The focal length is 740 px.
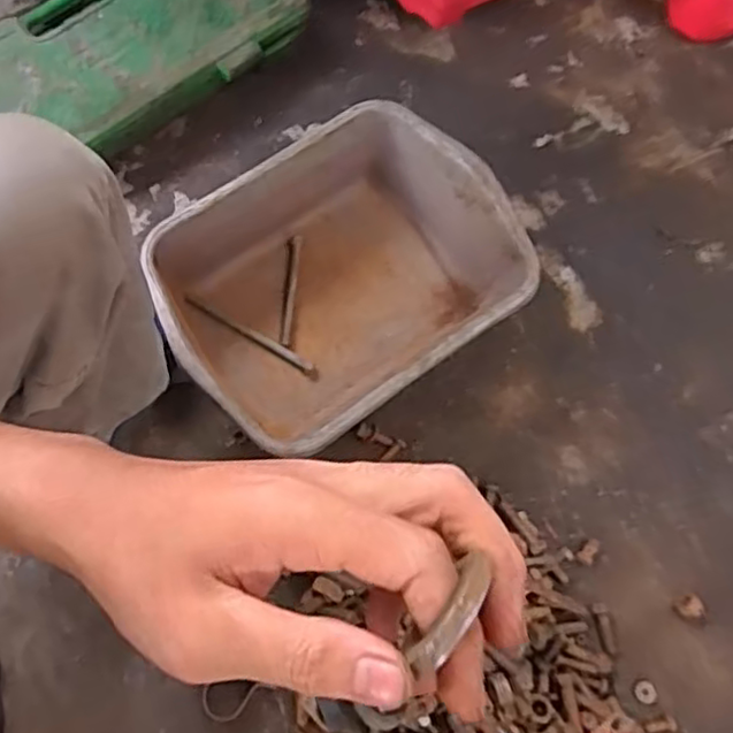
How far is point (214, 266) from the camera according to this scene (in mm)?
794

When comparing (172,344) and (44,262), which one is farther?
(172,344)

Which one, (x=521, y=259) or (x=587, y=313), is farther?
(x=587, y=313)

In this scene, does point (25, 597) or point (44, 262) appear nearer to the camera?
point (44, 262)

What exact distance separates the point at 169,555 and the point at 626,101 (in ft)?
2.972

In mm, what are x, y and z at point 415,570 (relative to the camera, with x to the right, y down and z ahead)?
(11, 55, 216)

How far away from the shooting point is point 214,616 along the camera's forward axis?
0.214m

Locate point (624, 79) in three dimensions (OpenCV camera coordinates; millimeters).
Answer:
(306, -361, 962)

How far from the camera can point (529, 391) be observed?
2.731 feet

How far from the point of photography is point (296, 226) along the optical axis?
832 mm

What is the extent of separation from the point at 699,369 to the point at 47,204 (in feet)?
2.459

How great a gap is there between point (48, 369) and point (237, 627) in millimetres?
217

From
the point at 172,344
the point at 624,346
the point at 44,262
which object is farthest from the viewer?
the point at 624,346

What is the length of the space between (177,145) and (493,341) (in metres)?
0.429

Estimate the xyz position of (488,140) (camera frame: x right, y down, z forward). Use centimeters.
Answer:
(13.7, -27.9, 92.0)

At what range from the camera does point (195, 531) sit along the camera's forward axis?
0.221m

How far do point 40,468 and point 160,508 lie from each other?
1.97 inches

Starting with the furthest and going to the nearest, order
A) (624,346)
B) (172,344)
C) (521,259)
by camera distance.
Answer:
(624,346) → (521,259) → (172,344)

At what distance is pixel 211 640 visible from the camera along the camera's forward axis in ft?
0.698

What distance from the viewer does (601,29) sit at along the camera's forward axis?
0.976m

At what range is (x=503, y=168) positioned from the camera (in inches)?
35.82

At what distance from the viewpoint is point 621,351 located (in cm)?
87.5

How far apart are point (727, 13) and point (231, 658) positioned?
1.015 meters
